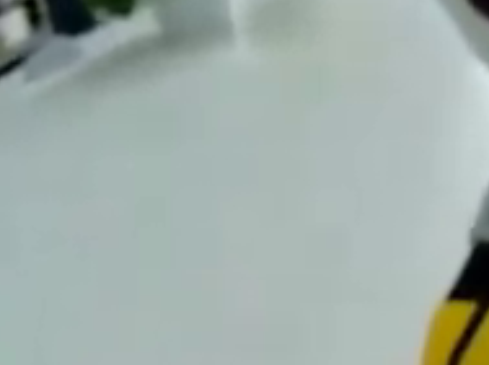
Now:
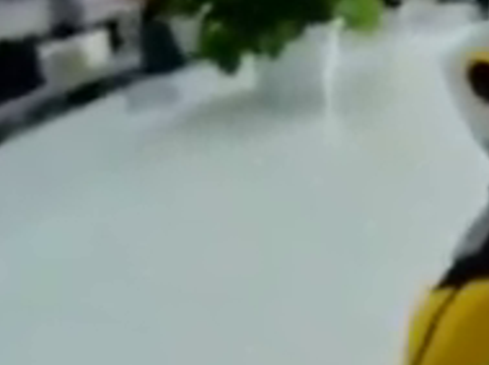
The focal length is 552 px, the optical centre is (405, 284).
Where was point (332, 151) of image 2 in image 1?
[233, 77]
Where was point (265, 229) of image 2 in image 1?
[141, 176]
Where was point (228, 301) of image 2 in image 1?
[83, 277]
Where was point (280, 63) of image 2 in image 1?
out of view
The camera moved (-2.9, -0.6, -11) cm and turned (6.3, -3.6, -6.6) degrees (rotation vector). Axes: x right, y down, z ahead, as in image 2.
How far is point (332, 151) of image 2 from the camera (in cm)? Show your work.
Match in image 1: (233, 77)
Lens distortion: too large to triangulate
Depth ≈ 63.3 cm
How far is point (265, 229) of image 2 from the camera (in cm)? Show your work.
Match in image 1: (141, 176)
Lens distortion: too large to triangulate
Depth ≈ 47.0 cm
